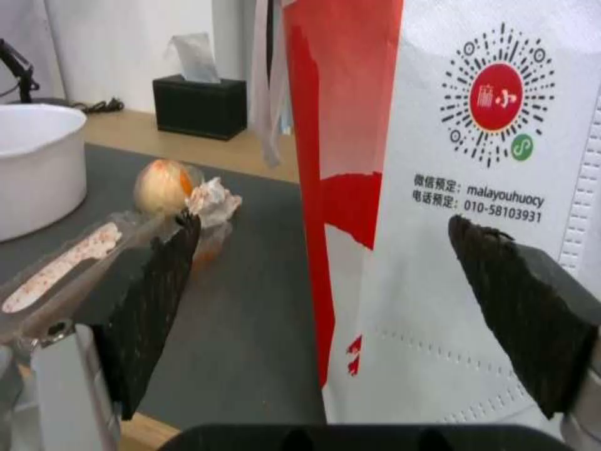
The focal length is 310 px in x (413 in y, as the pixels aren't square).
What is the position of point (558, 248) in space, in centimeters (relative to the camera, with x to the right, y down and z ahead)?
(12.1, 0.8, 14.2)

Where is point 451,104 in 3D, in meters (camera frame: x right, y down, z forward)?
(0.070, -0.042, 0.141)

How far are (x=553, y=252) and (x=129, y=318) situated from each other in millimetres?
177

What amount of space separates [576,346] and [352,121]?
0.385 ft

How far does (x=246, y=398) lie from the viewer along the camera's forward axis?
10.29 inches

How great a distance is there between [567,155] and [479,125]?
38 millimetres

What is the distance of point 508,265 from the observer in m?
0.094

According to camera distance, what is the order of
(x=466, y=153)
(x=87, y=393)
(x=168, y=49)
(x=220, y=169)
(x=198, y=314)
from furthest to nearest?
(x=168, y=49) > (x=220, y=169) > (x=198, y=314) > (x=466, y=153) > (x=87, y=393)

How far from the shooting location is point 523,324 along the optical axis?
0.089m

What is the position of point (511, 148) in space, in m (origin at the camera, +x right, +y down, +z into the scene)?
(0.097, -0.027, 0.139)

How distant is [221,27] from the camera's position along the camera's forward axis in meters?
0.840

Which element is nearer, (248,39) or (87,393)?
(87,393)

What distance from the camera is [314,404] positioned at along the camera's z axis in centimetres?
25.6

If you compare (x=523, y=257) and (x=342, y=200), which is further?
(x=342, y=200)

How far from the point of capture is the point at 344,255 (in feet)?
0.597

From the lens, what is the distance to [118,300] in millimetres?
78

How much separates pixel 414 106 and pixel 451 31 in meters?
0.028

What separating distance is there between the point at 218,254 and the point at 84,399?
0.358 m

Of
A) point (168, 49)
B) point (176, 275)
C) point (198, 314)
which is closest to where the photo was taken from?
point (176, 275)

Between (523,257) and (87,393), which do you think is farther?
(523,257)

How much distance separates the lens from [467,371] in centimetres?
16.4

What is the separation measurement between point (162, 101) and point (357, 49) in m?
0.732

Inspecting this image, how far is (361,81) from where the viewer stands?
156 millimetres
